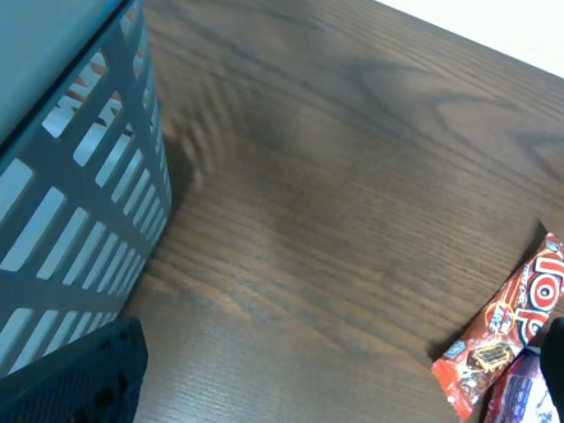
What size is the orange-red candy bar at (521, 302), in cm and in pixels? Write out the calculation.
Actual span ≈ 16.3 cm
Endpoints: (447, 395), (563, 251)
Span in the image = √((563 − 447)² + (395 − 251)²) = 185 px
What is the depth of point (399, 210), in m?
0.379
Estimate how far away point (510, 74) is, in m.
0.456
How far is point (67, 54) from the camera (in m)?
0.098
